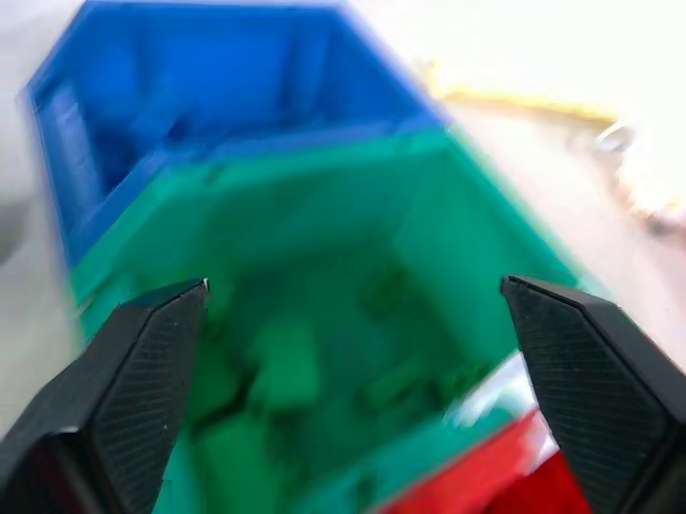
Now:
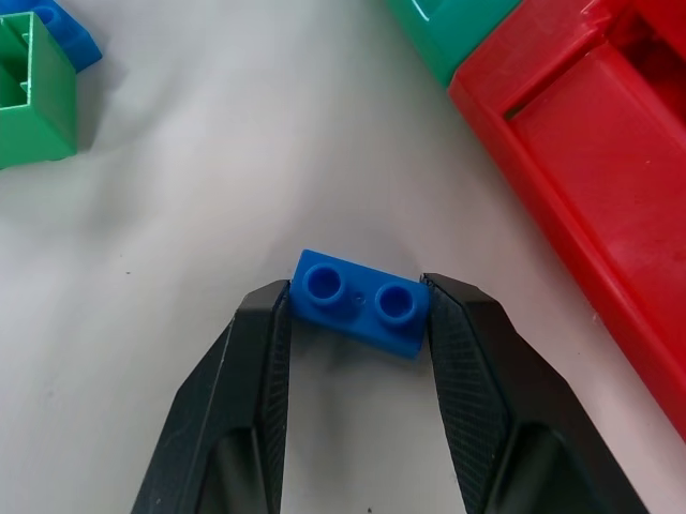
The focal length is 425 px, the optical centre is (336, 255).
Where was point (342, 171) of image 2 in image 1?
out of view
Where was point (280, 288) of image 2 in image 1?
on the gripper
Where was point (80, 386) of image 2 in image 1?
out of view
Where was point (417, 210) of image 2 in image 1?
out of view
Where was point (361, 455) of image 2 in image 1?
out of view
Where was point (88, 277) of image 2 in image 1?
out of view
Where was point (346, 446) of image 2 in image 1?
out of view
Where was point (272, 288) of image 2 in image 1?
on the gripper
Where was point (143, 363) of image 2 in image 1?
out of view
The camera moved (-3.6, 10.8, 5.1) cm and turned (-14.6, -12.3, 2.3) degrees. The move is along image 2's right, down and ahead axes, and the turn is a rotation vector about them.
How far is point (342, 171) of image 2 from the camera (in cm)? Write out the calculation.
Match in image 1: out of view, so can't triangulate
Depth ≈ 12.3 cm
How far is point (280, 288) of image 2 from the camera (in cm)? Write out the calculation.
Match in image 1: it moves with the camera, so can't triangulate
Depth ≈ 8.7 cm
